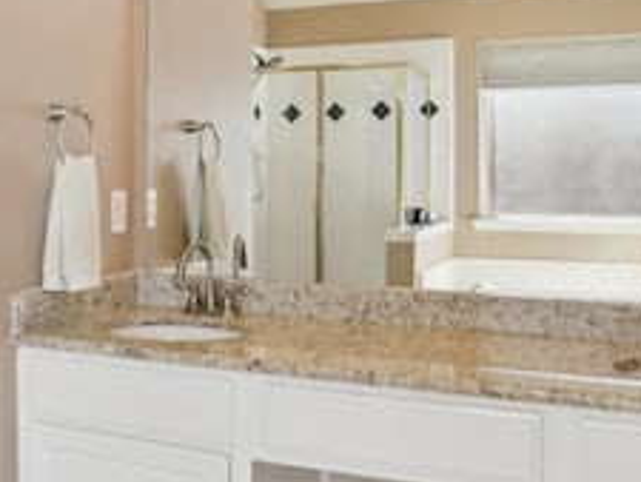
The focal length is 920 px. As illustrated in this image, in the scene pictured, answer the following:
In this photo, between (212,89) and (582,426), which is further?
(212,89)

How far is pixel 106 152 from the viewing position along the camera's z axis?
8.46 feet

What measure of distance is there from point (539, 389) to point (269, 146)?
1107 mm

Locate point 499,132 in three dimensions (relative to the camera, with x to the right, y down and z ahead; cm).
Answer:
(46, -28, 248)

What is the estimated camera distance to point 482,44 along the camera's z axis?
8.14ft

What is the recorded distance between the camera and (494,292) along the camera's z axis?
95.4 inches

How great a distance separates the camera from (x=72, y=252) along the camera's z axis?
225cm

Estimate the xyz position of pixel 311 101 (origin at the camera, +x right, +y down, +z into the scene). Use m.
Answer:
(-0.03, -0.39, 2.58)

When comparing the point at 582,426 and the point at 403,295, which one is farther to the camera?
the point at 403,295

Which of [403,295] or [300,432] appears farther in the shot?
[403,295]

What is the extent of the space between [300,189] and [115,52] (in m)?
0.67

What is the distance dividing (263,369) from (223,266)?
2.28 ft

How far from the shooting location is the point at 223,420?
2048 millimetres

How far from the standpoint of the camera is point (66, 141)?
2416 millimetres

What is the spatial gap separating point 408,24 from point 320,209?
1.81ft

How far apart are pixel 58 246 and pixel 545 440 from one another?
1208 millimetres

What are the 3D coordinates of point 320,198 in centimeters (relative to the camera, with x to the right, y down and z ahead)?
(-1, -12, 258)

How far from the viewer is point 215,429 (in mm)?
2056

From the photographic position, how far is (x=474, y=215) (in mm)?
2470

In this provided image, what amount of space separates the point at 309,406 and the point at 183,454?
0.32 meters

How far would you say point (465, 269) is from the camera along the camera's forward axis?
2458 millimetres
